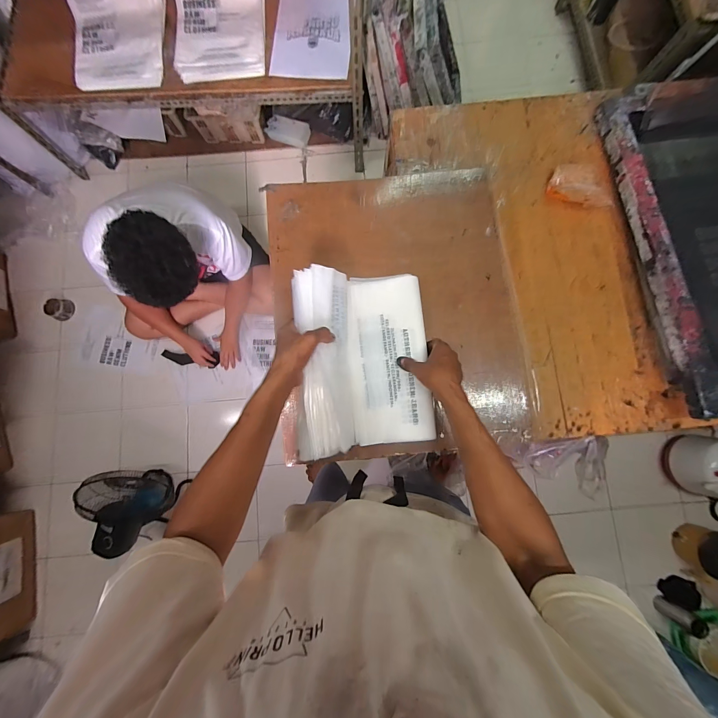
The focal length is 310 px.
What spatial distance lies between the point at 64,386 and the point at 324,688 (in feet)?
5.439

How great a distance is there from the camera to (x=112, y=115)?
1354mm

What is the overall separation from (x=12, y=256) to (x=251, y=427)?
178.2cm

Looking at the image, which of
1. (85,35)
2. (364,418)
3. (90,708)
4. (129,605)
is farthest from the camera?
(85,35)

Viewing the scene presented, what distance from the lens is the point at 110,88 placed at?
43.87 inches

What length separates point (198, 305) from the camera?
1.327m

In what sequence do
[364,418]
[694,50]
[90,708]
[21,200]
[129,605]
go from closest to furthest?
[90,708]
[129,605]
[364,418]
[694,50]
[21,200]

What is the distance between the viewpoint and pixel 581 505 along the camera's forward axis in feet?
4.225

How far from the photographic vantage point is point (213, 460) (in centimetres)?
39.1

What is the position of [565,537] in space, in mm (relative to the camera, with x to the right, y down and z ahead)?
(843, 730, 1284)

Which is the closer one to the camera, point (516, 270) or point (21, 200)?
point (516, 270)

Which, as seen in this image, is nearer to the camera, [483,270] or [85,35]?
[483,270]

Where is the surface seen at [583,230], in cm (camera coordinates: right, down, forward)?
(46.2, -26.4, 64.6)

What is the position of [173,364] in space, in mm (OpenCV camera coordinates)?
(-801, 22, 1359)

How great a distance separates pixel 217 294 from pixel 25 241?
0.914 m

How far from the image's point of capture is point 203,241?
1.011m

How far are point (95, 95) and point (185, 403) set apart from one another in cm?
116.2

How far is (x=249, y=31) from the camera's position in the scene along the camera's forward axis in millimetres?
1141

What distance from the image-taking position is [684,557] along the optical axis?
1.189 meters

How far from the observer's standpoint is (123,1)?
3.715 feet

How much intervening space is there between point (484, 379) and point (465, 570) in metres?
0.362

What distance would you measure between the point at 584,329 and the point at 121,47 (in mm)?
1783

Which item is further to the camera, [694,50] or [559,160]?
[694,50]
